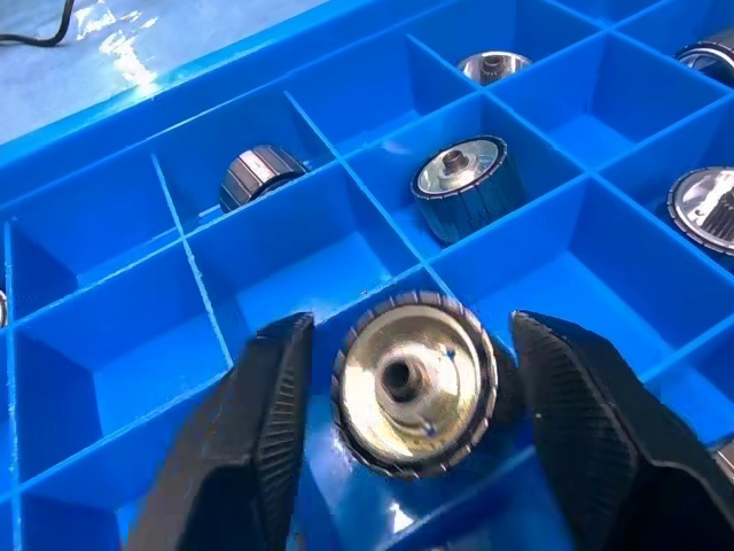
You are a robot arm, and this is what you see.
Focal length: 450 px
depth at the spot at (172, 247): 133 mm
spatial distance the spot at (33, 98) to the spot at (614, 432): 364 mm
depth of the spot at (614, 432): 62 mm
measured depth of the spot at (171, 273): 138 mm
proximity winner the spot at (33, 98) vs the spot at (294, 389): the spot at (294, 389)
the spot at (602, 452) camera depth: 65 mm
